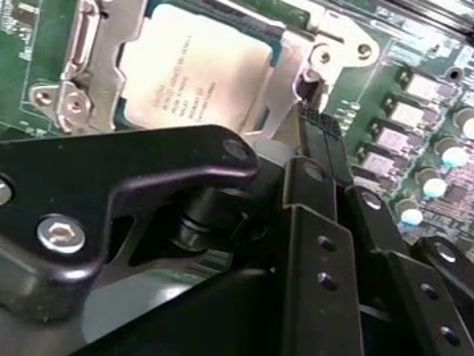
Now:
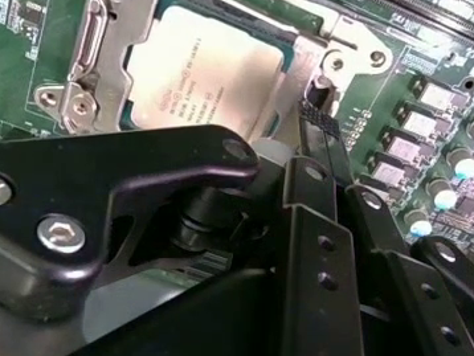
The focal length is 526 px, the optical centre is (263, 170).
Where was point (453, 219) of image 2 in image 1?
[442, 207]
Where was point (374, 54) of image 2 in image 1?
[360, 47]
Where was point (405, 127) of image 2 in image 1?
[393, 118]
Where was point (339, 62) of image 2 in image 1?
[327, 56]
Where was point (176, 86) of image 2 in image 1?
[169, 83]
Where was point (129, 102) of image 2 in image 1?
[122, 99]
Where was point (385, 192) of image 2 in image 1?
[376, 182]
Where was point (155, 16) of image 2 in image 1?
[146, 14]
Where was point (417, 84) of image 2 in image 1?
[404, 75]
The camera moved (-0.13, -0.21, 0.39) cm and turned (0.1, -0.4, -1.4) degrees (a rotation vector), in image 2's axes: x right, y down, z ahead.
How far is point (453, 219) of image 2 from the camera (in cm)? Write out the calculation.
Same point in image 1: (442, 207)
Lens distortion: small
Corrected for the turn = (442, 207) rotated by (-0.1, 0.4, 1.4) degrees = (445, 212)
Parallax in x = 445 - 453 = -8 px, too small to triangulate
Depth by eye: about 19.7 cm
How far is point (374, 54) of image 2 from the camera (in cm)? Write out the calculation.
Same point in image 1: (360, 47)
Lens distortion: small
Corrected for the turn = (360, 47) rotated by (-0.1, 0.4, 1.4) degrees = (367, 50)
Parallax in x = 367 - 374 = -7 px, too small to triangulate
Depth by eye: about 16.6 cm
